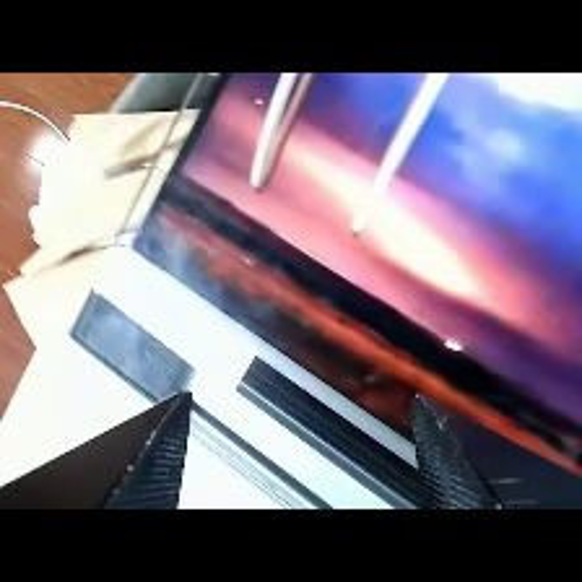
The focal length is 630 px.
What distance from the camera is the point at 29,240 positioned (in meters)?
0.510

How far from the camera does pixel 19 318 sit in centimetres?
51.3

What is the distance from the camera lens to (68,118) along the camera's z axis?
500mm

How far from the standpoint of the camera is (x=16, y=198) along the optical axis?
51.7 centimetres

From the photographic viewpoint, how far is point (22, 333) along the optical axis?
0.511m
